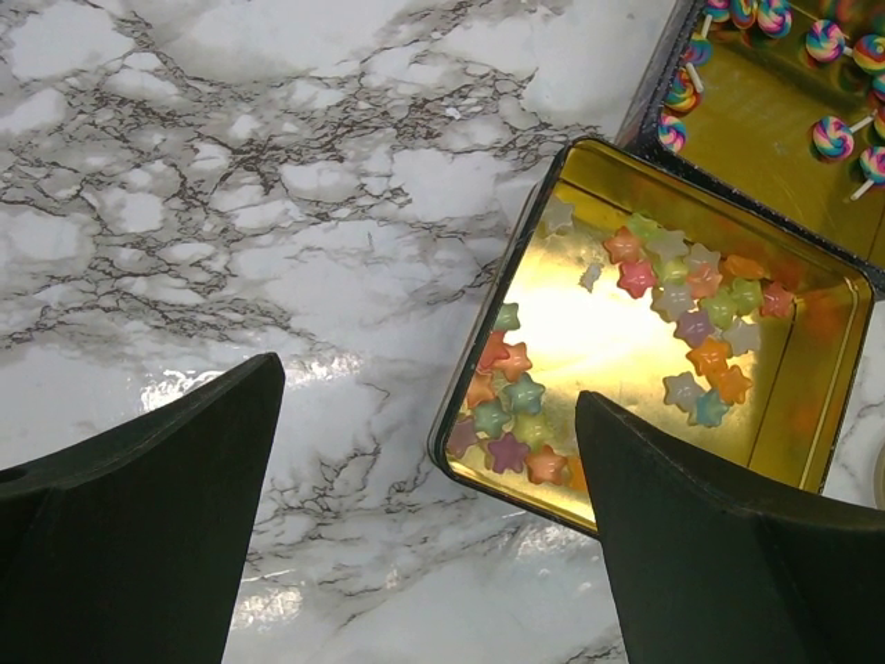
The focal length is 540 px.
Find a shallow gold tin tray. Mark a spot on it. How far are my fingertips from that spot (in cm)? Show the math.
Where the fingertips would meet: pixel (422, 407), depth ≈ 14.9 cm
Shallow gold tin tray: pixel (600, 342), depth ≈ 29.2 cm
Ahead = object depth - fingertip depth = 29.2 - 14.9 = 14.3 cm
Right of the fingertips ≈ 9.0 cm
Down from the fingertips ≈ -1.7 cm
Straight-line distance = √(ahead² + right² + down²) = √(14.3² + 9.0² + (-1.7)²) = 17.0 cm
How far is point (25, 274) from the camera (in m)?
0.260
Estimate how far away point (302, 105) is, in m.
0.289
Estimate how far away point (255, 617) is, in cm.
25.6
